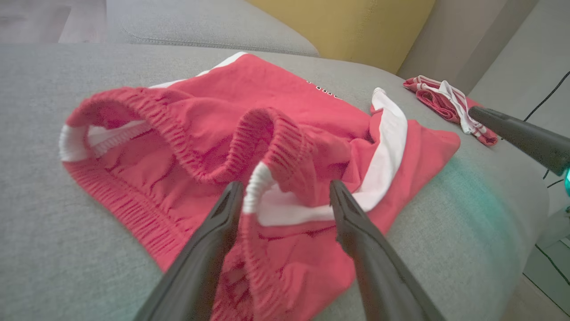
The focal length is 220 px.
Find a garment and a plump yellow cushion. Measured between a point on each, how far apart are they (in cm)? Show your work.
Garment: pixel (444, 98), depth: about 37.1 cm
Plump yellow cushion: pixel (363, 31), depth: about 63.5 cm
Difference in the image plane: about 29.0 cm
Depth difference = 63.5 - 37.1 = 26.4 cm
Straight-line distance = sqrt(difference in the image plane^2 + depth difference^2) = sqrt(29.0^2 + 26.4^2) = 39.2 cm
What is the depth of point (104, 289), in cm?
9.1
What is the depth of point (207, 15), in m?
0.547
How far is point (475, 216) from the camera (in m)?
0.209
